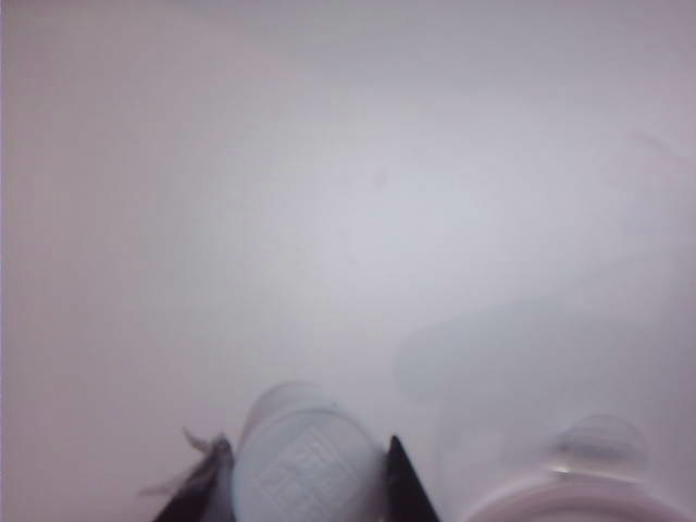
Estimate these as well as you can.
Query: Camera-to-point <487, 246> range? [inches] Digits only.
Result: 10.2
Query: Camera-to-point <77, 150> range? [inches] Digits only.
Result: 10.6
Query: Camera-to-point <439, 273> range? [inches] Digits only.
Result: 10.0
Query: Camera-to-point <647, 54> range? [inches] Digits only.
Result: 11.8
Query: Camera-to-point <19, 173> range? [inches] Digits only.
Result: 10.4
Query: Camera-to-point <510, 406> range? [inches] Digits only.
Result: 9.2
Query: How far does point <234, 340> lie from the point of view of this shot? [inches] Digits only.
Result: 9.4
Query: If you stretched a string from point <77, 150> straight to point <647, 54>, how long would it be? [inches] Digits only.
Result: 13.2
